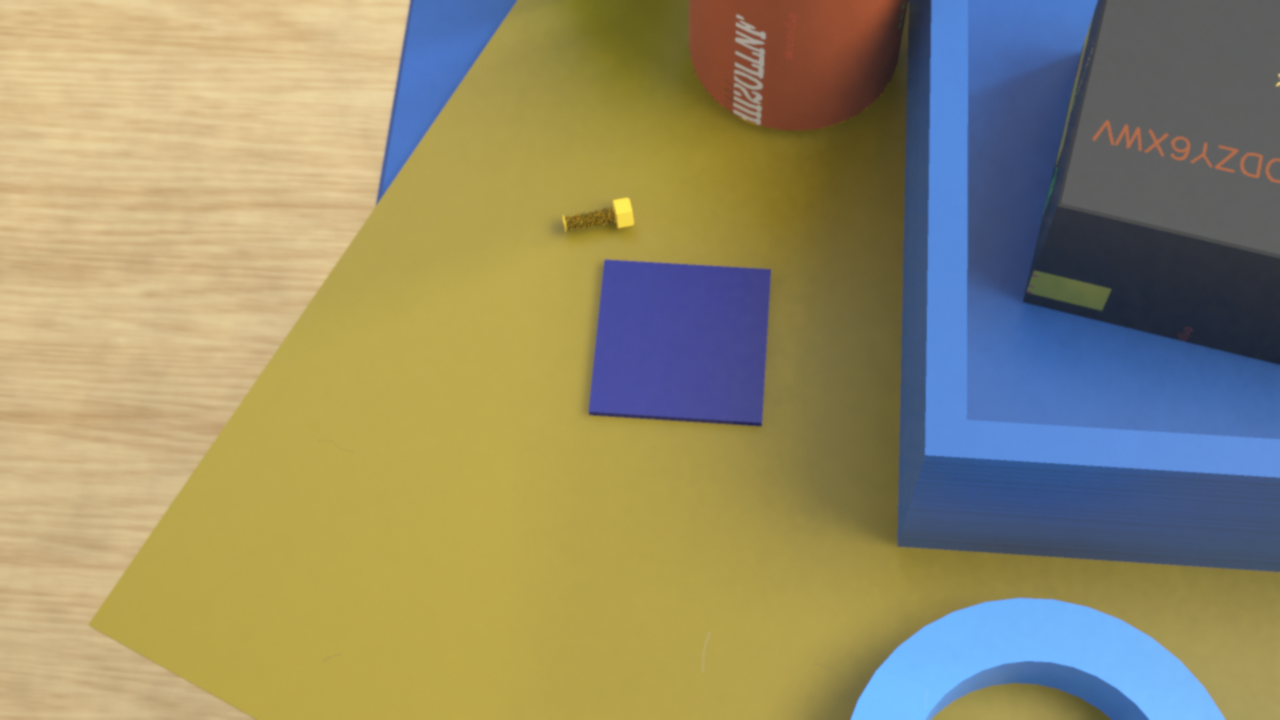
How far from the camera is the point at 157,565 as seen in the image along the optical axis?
21.91 inches

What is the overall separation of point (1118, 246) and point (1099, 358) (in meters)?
0.051

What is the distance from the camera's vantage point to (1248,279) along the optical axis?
0.531 meters

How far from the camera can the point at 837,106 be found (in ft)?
1.977

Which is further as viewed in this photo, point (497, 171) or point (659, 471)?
point (497, 171)

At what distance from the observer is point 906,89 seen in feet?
2.045

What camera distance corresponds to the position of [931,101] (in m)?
0.532

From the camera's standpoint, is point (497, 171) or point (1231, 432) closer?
point (1231, 432)

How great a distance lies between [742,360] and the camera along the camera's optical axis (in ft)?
1.893

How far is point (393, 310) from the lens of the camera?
592 millimetres

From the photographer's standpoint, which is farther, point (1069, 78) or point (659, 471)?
point (1069, 78)

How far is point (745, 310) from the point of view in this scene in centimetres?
58.5

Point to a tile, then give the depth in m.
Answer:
[681,343], 0.580 m

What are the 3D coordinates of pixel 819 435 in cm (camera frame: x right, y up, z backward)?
(5.7, -2.4, -56.8)

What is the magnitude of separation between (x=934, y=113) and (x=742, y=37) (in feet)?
0.248

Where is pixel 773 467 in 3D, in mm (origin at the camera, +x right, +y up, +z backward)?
(42, -34, -564)

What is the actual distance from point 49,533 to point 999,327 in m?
0.832

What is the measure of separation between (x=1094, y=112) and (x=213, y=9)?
3.292 ft
